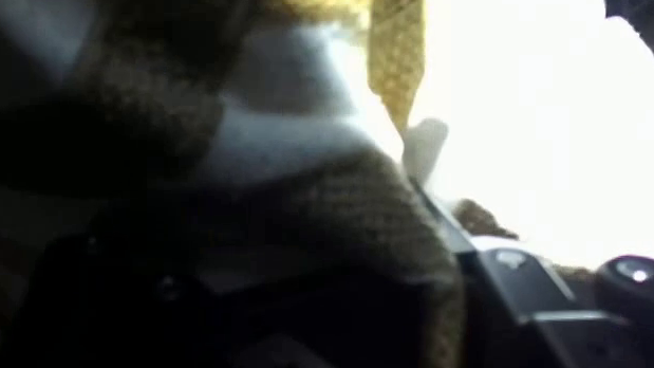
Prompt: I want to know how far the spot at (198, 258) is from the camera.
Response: Approx. 154 millimetres

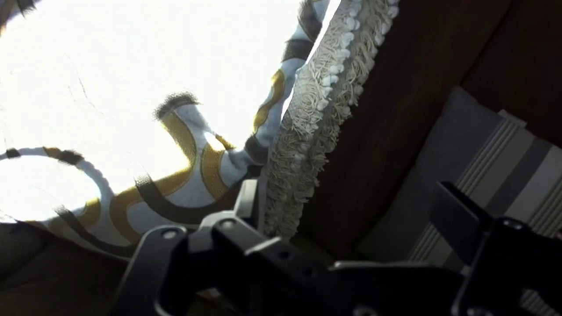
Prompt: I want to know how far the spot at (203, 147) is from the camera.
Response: Approx. 345 millimetres

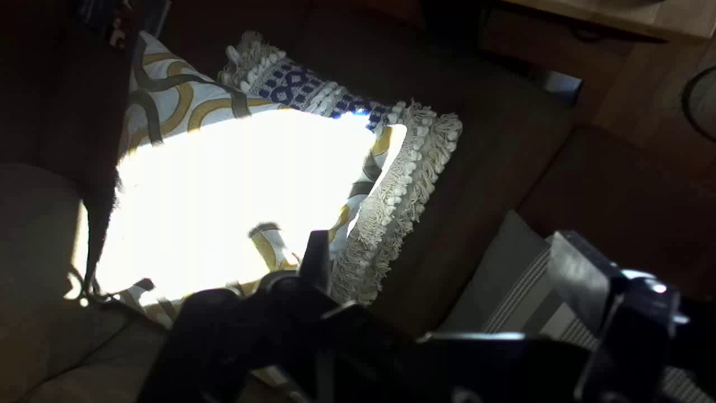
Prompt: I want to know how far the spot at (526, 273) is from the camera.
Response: Approx. 679 millimetres

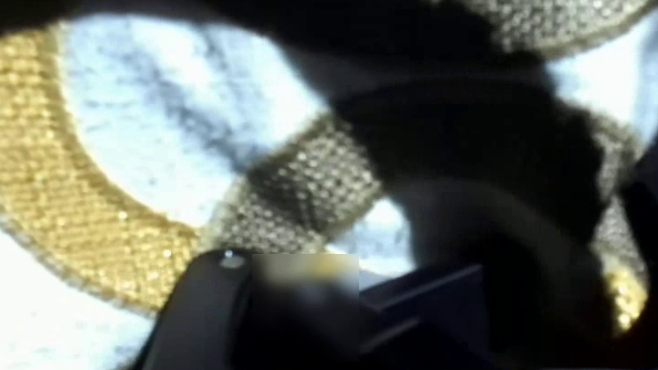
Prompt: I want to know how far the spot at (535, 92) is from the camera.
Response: Approx. 133 millimetres

